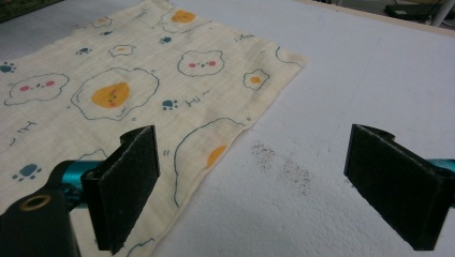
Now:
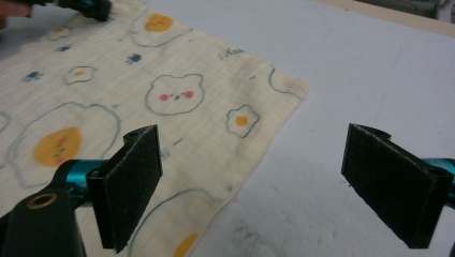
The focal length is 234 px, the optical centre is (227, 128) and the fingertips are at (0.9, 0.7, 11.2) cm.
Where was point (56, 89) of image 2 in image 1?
[104, 59]
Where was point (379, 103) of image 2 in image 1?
[362, 72]
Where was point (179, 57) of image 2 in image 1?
[202, 39]
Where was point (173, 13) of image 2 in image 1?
[196, 10]
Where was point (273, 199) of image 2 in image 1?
[281, 128]
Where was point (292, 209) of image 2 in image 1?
[297, 135]
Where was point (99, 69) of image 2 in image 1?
[137, 46]
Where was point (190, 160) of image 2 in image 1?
[217, 103]
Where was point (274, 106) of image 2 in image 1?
[280, 70]
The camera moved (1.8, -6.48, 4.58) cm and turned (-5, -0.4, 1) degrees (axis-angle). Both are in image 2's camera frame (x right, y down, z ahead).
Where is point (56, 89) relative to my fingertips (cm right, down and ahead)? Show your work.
Same point in image 1: (104, 59)
Lens distortion: small
Corrected for the turn = (104, 59) rotated by (5, 0.4, -1) degrees = (101, 39)
Shift in y = 39 − 89 = -50 px
Pixels from centre = 39 − 128 = -89 px
Depth = (focal length × move down − pixels from centre × move ahead) ÷ shift = (234 × (-6.48) − (-89) × 4.58) ÷ (-50) = (-1516.32 − (-407.62)) ÷ (-50) = -1108.7 ÷ (-50) = 22.2 cm
Right of the camera ≈ -16.4 cm
Down from the camera ≈ -3.7 cm
From the fingertips = (right, down, depth) − fingertips = (-16.4, -3.7, 22.2) − (0.9, 0.7, 11.2) = (-17.3, -4.4, 11.0) cm
Between the fingers? no
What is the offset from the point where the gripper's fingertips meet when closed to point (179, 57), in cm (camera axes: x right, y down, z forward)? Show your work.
Same point in image 1: (202, 39)
Lens distortion: small
Corrected for the turn = (202, 39) rotated by (5, 0.4, -1) degrees = (201, 15)
Shift in y = 15 − 57 = -42 px
Pixels from centre = 15 − 128 = -113 px
Depth = (focal length × move down − pixels from centre × move ahead) ÷ shift = (234 × (-6.48) − (-113) × 4.58) ÷ (-42) = (-1516.32 − (-517.54)) ÷ (-42) = -998.78 ÷ (-42) = 23.8 cm
Right of the camera = (x − centre x) × depth ÷ focal length = (179 − 227) × 23.8 ÷ 234 = -4.9 cm
Down from the camera = (y − centre y) × depth ÷ focal length = (57 − 128) × 23.8 ÷ 234 = -7.2 cm
From the fingertips = (right, down, depth) − fingertips = (-4.9, -7.2, 23.8) − (0.9, 0.7, 11.2) = (-5.8, -7.9, 12.6) cm
Between the fingers? no
